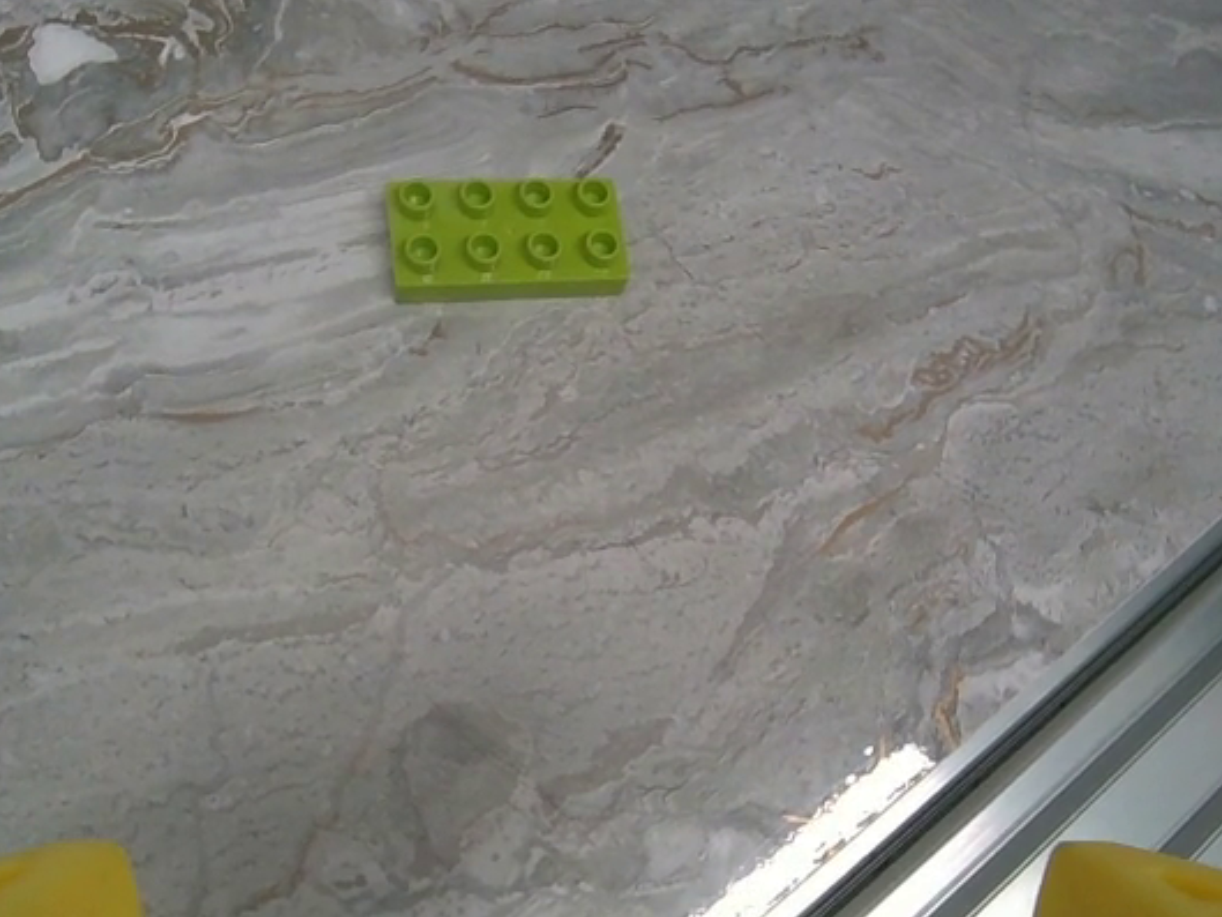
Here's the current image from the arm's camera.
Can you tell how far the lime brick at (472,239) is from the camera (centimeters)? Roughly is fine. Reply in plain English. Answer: The estimated depth of the lime brick at (472,239) from the camera is 24 cm.
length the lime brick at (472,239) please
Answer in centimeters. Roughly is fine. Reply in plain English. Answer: The longest side of the lime brick at (472,239) is approximately 6 cm.
